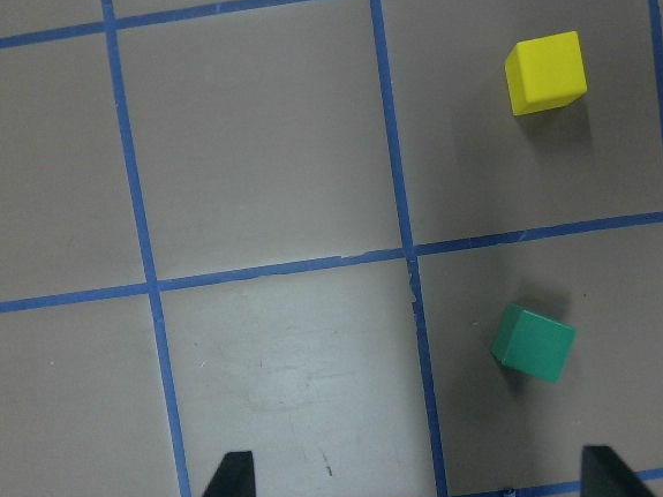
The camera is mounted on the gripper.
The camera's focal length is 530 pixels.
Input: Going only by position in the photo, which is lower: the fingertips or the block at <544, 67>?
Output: In the photo, the fingertips appear lower than the block at <544, 67>.
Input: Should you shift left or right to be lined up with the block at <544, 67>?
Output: Right, no doubt.
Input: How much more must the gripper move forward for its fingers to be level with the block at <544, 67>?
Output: 29.2 cm more.
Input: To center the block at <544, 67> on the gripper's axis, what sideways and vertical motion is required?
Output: You'd move 12.4 cm to the right and 18.7 cm up.
